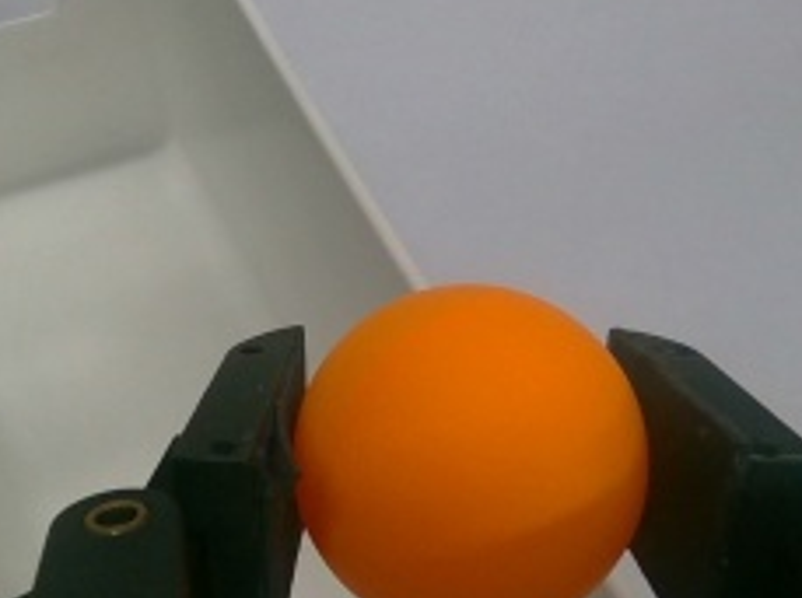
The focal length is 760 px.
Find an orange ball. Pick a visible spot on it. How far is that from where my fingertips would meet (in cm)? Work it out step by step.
Where the fingertips would meet: pixel (446, 395), depth ≈ 11.2 cm
Orange ball: pixel (516, 529), depth ≈ 7.9 cm
Forward = object depth − fingertip depth = 7.9 − 11.2 = -3.3 cm
Right of the fingertips ≈ 0.4 cm
Down from the fingertips ≈ 1.3 cm
Distance = √(forward² + right² + down²) = √((-3.3)² + 0.4² + 1.3²) = 3.6 cm
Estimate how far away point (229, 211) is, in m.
0.257
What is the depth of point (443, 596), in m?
0.082
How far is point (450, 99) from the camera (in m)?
0.294
